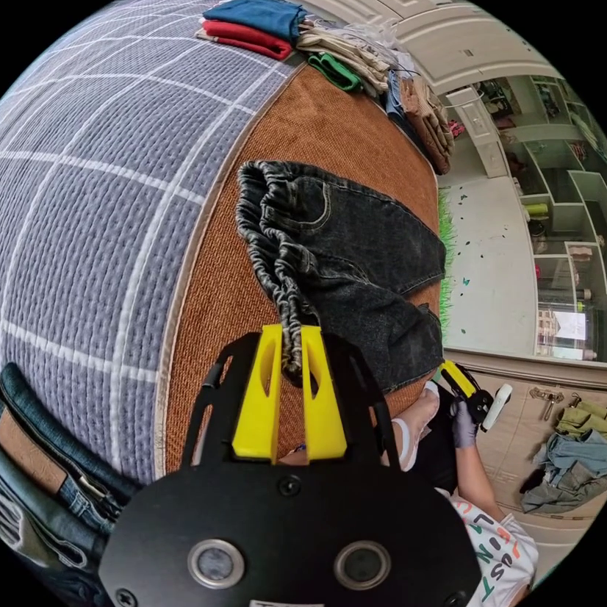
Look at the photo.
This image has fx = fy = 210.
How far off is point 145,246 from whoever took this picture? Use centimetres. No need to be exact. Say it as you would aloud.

Twenty-three centimetres.

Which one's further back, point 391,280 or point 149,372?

Point 391,280.

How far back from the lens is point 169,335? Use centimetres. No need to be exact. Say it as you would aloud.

Twenty-four centimetres.

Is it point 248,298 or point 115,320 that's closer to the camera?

Point 115,320.

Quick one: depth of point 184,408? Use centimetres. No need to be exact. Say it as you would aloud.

Twenty-four centimetres.

